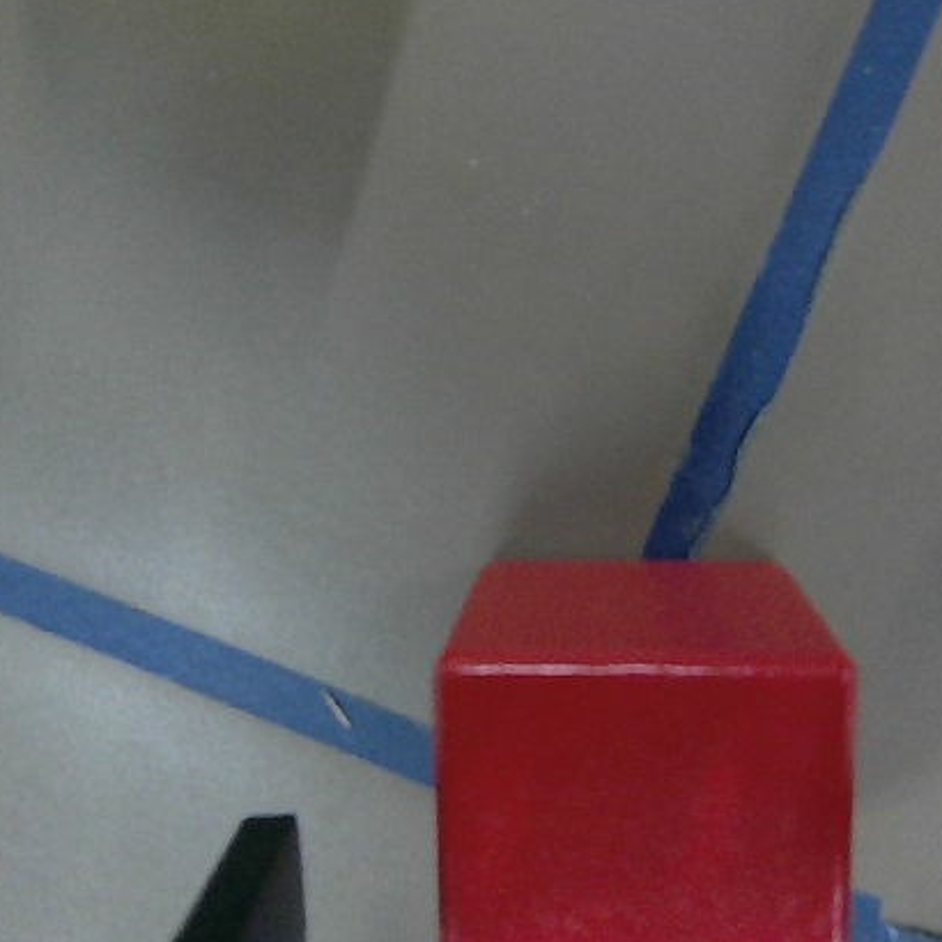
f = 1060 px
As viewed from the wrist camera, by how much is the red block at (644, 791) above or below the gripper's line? 23 millimetres up
